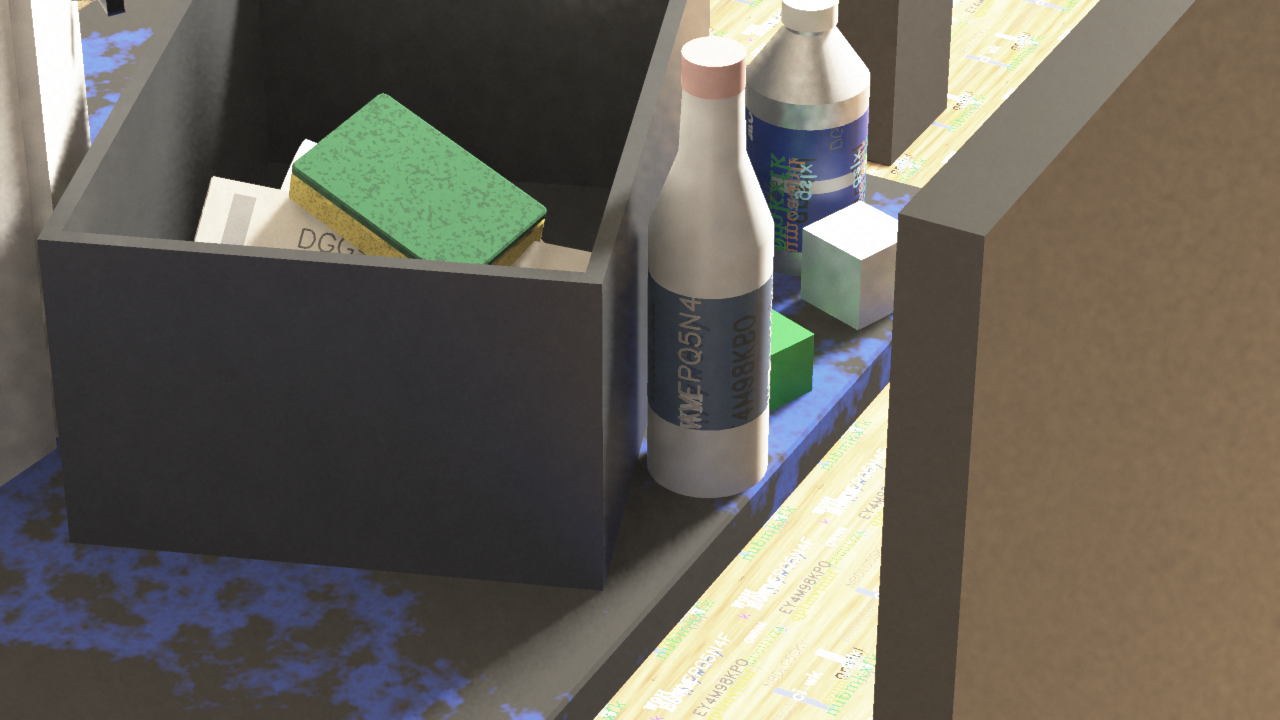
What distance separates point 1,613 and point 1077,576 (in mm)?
852

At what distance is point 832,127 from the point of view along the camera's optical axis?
1.80 m

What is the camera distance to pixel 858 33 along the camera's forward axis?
3543 millimetres

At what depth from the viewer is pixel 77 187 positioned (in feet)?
5.21

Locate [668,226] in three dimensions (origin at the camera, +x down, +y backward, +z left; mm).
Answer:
(-63, -1606, -13)

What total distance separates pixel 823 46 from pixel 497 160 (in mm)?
226

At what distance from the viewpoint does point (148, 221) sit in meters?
1.70

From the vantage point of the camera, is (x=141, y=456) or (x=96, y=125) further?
(x=96, y=125)

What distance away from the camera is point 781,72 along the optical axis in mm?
1797

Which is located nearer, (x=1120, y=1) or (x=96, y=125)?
(x=1120, y=1)

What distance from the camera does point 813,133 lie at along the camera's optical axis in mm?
1802

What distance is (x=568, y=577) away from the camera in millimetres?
1609

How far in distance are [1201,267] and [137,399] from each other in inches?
31.86

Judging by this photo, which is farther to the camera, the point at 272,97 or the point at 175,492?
the point at 272,97

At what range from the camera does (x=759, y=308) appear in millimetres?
1628

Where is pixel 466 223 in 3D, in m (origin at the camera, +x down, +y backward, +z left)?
(-0.066, -1.646, 0.084)

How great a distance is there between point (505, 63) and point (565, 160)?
0.222 feet
